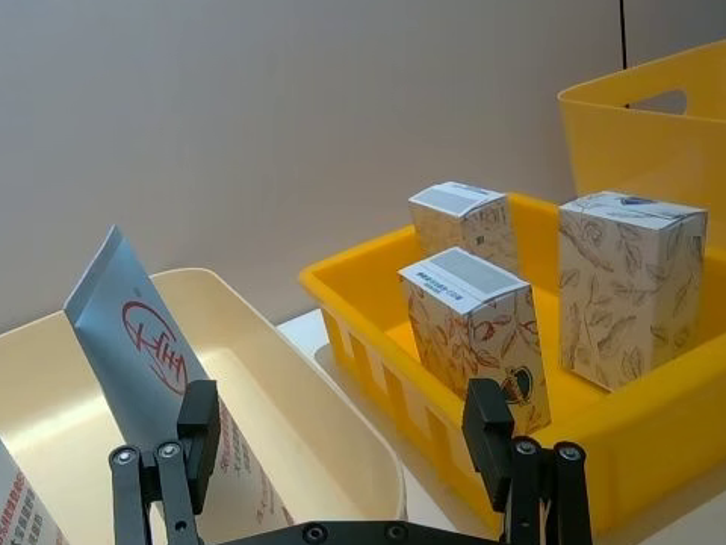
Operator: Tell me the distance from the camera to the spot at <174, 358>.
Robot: The depth is 21.0 cm.
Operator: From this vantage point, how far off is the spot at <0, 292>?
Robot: Estimated at 41.3 cm.
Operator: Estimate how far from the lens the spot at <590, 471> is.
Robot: Looks like 23.8 cm.
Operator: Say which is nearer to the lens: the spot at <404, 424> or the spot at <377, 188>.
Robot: The spot at <404, 424>, it seems.
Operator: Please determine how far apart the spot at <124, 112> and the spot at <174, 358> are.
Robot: Around 26.8 cm, point to point.
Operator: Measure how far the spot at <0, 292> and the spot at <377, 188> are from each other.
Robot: approx 30.7 cm
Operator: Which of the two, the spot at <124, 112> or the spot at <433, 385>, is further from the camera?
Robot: I think the spot at <124, 112>.
